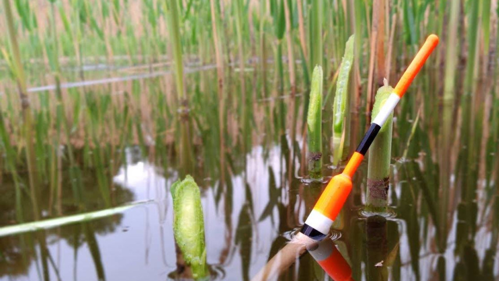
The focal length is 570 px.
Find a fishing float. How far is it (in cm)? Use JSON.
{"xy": [345, 177], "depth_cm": 25.9}
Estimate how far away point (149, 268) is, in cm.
26.5
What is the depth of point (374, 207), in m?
0.31
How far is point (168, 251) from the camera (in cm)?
27.8
